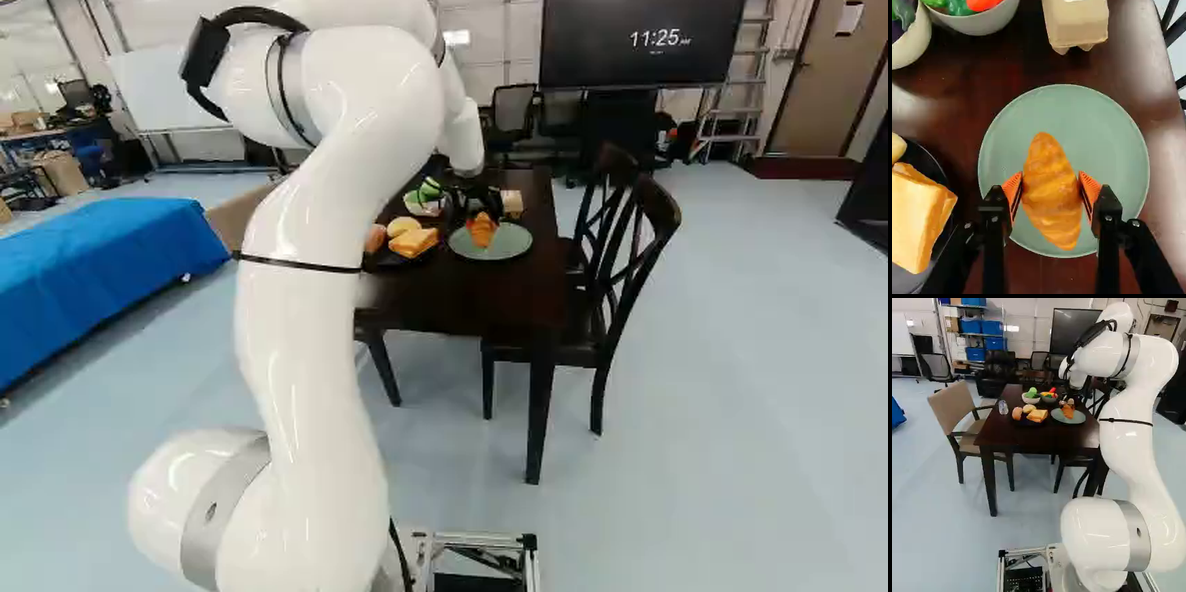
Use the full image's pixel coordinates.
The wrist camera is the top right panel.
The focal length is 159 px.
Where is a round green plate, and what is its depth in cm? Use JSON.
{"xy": [1111, 146], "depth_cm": 25.0}
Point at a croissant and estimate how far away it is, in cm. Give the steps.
Position in the image: (1049, 203)
Edge pixels: (1049, 241), (1055, 138)
Span in pixels = sqrt((1055 - 1049)^2 + (241 - 138)^2) = 103 px
Physical span ≈ 11.0 cm
Distance = focal length * physical span / span in pixels = 159 * 11.0 / 103 = 17.0 cm
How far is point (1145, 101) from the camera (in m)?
0.267
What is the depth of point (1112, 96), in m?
0.270
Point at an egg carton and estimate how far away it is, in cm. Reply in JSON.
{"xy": [1076, 12], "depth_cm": 22.1}
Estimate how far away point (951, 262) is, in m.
0.093
